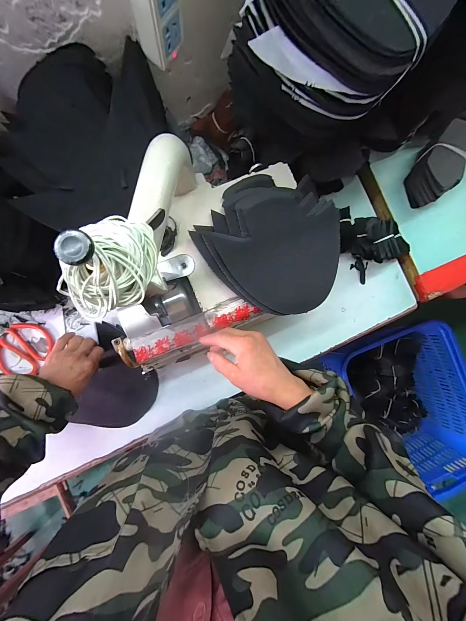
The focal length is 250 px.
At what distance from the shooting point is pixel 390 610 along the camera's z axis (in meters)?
0.155

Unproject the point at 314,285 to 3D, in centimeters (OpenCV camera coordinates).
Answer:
(12.7, -3.8, 38.7)

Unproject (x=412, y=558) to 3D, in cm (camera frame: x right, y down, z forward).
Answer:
(13.8, 19.0, 19.0)

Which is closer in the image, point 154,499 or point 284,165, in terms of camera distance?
point 154,499

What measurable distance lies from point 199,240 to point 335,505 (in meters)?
0.354

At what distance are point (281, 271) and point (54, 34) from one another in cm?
39.8

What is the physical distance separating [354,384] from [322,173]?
1049mm

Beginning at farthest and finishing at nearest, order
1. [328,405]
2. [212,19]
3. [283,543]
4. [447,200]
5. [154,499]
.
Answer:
[447,200] > [212,19] > [328,405] > [154,499] > [283,543]

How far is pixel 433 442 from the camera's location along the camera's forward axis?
1.219m

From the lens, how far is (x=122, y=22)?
0.308 m

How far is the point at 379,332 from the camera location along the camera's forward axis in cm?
111.6

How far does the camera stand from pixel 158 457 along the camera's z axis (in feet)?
0.953

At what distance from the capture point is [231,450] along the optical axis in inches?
10.88

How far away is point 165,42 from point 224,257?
0.266 metres

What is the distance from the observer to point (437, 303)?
132.3 cm

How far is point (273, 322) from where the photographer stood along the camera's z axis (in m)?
0.547

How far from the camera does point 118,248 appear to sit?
180 mm

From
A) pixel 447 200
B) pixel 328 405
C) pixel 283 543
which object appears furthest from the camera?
pixel 447 200

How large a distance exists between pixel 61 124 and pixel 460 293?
145.7cm

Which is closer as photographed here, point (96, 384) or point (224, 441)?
point (224, 441)

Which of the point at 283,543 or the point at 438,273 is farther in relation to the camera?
the point at 438,273

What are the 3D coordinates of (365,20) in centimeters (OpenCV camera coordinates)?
(14.7, -32.2, 27.5)

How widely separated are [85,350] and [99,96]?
1.205 feet
